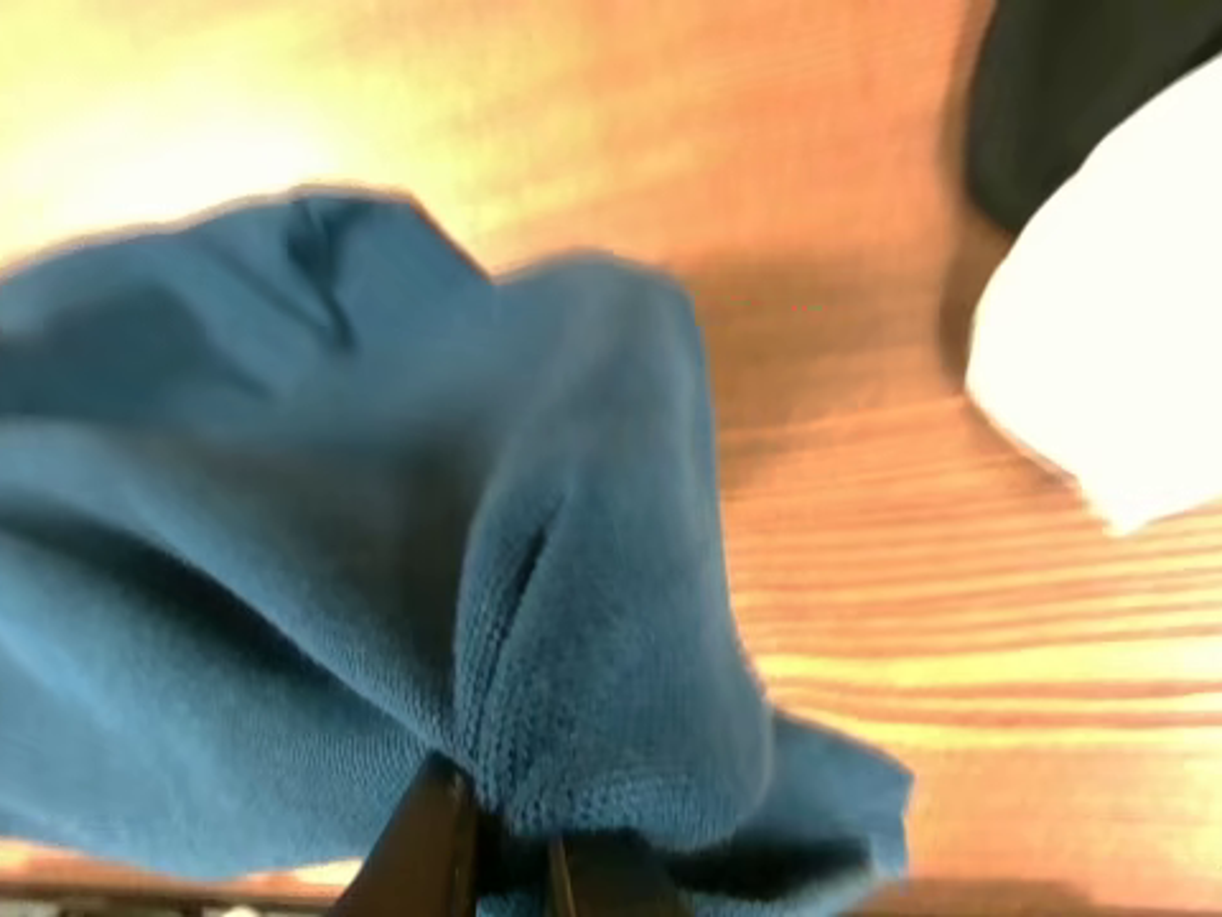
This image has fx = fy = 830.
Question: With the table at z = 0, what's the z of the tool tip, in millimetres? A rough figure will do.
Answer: Around 292 mm.

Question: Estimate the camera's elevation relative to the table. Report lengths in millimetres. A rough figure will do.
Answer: Around 375 mm.

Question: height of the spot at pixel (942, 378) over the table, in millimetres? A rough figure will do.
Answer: Around 0 mm.

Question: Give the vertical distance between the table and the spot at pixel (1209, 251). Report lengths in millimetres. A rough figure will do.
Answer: Around 54 mm.

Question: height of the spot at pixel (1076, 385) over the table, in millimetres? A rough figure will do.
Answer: Around 30 mm.

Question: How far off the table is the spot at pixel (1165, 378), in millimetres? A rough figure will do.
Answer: Around 48 mm.

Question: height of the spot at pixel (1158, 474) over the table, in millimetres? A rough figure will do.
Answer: Around 33 mm.

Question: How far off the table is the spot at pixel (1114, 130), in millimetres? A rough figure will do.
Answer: Around 41 mm.

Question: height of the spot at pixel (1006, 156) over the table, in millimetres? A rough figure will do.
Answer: Around 20 mm.

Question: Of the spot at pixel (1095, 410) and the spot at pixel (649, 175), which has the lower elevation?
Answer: The spot at pixel (649, 175).

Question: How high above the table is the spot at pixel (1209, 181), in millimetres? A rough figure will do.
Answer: Around 46 mm.

